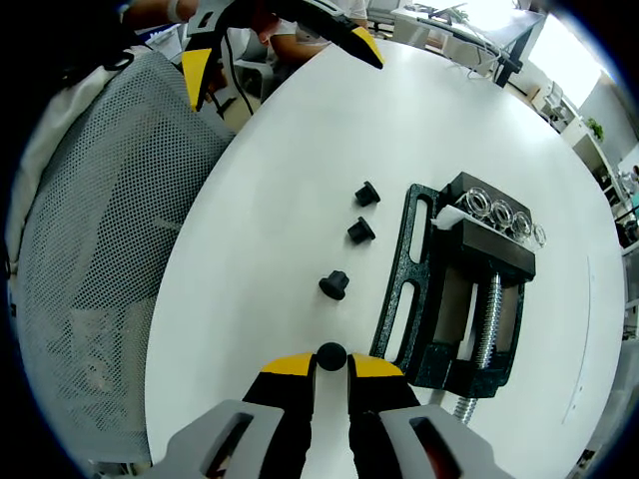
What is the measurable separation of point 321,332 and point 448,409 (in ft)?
0.409

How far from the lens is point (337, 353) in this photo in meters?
0.113

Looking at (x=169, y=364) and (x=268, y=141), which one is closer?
(x=169, y=364)

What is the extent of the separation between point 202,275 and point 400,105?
283 millimetres

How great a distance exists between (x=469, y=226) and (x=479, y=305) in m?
0.055

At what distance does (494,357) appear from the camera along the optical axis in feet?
0.323

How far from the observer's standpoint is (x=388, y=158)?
0.175m

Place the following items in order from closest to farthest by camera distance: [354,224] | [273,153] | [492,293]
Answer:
[492,293], [354,224], [273,153]

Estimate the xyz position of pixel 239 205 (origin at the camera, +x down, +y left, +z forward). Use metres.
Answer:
(-0.040, 0.075, 0.162)

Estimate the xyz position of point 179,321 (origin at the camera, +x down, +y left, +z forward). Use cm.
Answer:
(5.7, 12.2, 13.4)

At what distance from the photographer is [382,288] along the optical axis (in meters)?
0.142

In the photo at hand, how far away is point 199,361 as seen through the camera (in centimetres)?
12.6

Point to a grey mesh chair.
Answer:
(89, 249)

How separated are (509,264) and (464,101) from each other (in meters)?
0.301

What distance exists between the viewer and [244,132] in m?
0.189

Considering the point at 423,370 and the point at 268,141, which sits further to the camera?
the point at 268,141

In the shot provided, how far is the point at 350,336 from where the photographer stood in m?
0.133

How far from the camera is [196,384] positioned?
11.9 centimetres
